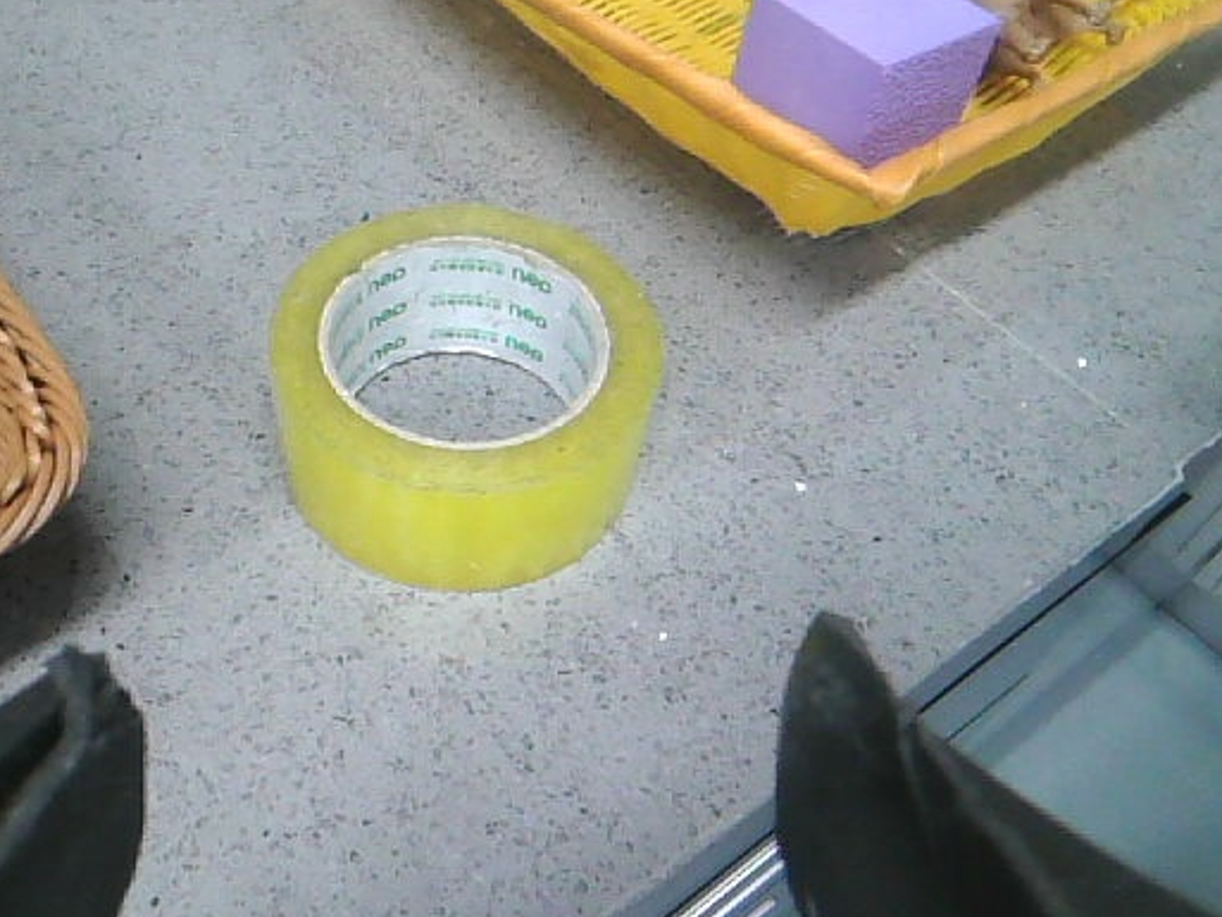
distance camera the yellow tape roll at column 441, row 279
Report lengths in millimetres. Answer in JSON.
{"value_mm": 364}

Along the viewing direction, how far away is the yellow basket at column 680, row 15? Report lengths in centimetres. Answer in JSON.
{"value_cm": 50.1}

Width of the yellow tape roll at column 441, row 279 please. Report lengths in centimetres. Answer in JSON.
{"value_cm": 10.5}

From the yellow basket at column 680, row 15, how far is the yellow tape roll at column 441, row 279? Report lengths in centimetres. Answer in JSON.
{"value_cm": 21.6}

